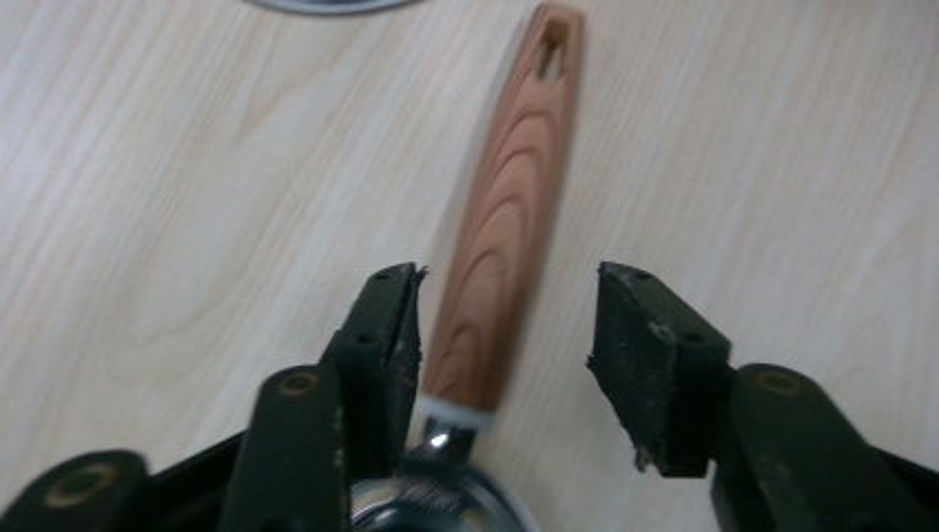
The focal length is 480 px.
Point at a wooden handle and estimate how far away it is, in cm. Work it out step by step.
Location: (506, 216)
Opposite edges: (469, 196), (548, 218)
Apparent span = sqrt((548 - 469)^2 + (218 - 196)^2) = 82 px
Physical span: about 2.4 cm
Distance = focal length * physical span / apparent span = 480 * 2.4 / 82 = 14.0 cm
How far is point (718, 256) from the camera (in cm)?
14.1
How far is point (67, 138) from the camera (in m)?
0.16
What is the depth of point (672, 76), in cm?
14.9
